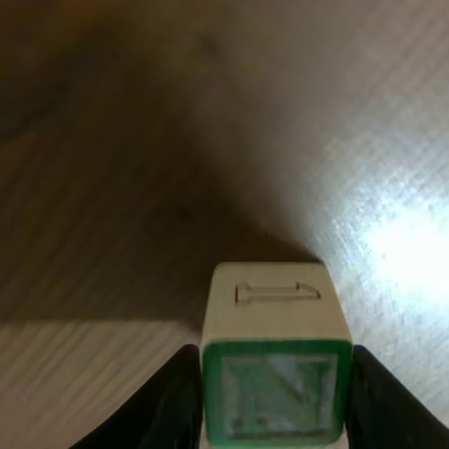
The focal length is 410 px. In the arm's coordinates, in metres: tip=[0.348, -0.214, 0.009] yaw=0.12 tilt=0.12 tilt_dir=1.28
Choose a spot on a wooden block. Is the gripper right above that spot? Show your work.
Wooden block: pixel (278, 337)
Spot straight below the gripper: (264, 368)
Error right in the picture ≈ 0.002 m
Error up in the picture ≈ 0.017 m
Picture right, in the arm's axes = (cos(yaw), sin(yaw)) = (cos(0.12), sin(0.12)) = (0.993, 0.120)
Picture up, in the arm's axes = (-sin(yaw), cos(yaw)) = (-0.120, 0.993)
Move = error right · picture right + error up · picture up = 0.002 · (0.993, 0.120) + 0.017 · (-0.120, 0.993) = (0.000, 0.017) m
Goal = tip + move = (0.348, -0.214) + (0.000, 0.017) = (0.348, -0.197) m
Length of the move = √(0.000² + 0.017²) = 0.017 m
Lined up (within 0.02 m)? 0.017 < 0.02, so yes
